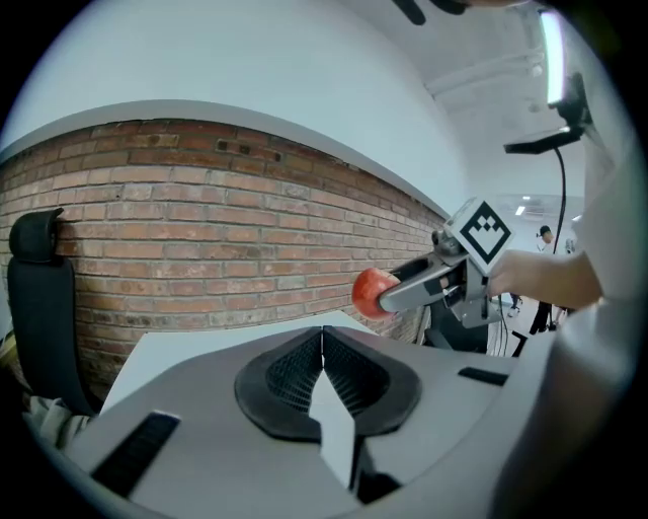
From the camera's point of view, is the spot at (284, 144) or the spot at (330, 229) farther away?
The spot at (330, 229).
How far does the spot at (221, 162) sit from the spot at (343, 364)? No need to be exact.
58 cm.
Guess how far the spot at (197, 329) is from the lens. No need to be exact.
41 cm.
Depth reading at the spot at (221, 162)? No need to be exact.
39 cm.
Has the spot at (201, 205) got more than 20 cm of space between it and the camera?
Yes.
